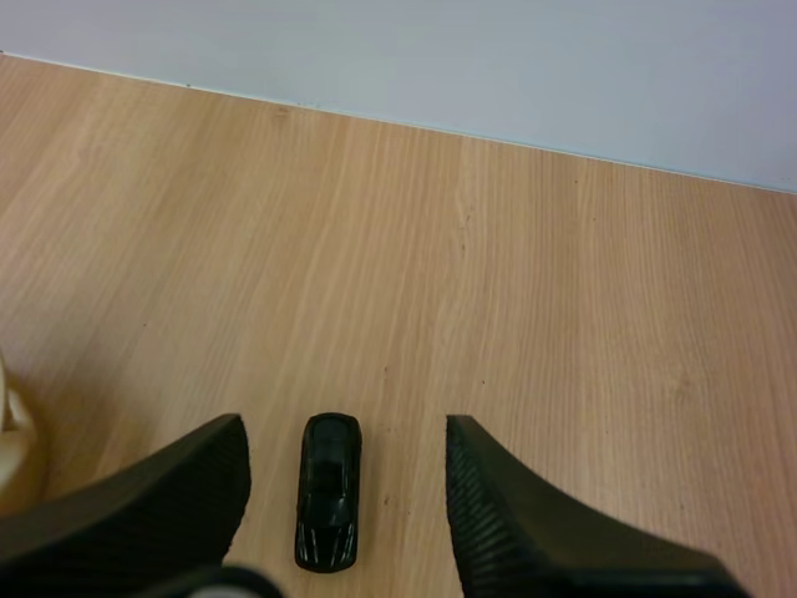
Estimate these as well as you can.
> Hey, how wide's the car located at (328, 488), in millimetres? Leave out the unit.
27
